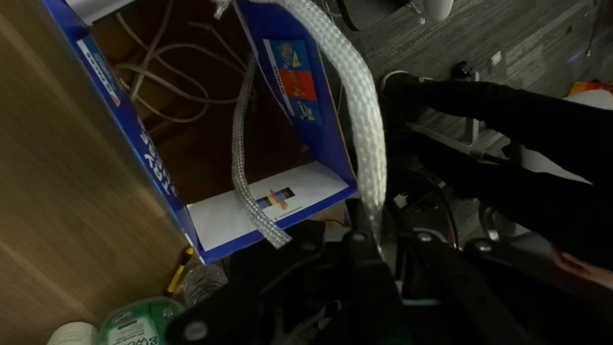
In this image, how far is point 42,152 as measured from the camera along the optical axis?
0.409 metres

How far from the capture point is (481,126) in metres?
1.635

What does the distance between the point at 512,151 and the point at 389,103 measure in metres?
0.518

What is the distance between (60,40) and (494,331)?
0.475 metres

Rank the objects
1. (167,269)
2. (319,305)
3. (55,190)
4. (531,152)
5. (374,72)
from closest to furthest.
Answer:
(319,305)
(55,190)
(167,269)
(531,152)
(374,72)

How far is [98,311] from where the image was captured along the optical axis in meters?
0.498

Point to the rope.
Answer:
(367,105)

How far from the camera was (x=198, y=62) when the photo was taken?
45.3cm

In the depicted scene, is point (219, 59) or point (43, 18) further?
point (219, 59)

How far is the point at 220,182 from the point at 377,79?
41.46 inches

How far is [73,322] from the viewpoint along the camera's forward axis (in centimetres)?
48.5

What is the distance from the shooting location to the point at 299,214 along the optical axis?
13.19 inches

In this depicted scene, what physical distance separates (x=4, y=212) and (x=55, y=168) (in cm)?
7.4

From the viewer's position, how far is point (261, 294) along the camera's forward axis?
96mm

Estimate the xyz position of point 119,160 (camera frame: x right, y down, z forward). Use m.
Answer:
(-0.240, -0.018, 0.448)

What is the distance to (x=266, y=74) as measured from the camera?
354 millimetres

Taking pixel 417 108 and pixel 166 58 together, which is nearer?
pixel 166 58

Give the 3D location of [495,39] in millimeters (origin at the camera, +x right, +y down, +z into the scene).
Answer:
(864, -623, 1621)
